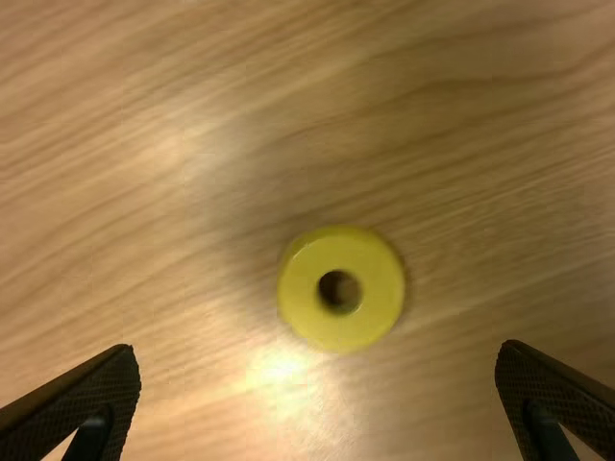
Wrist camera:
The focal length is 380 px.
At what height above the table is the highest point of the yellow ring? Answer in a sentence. The top of the yellow ring is 2.0 centimetres above the table.
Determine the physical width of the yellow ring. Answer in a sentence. The width of the yellow ring is 4.4 centimetres.
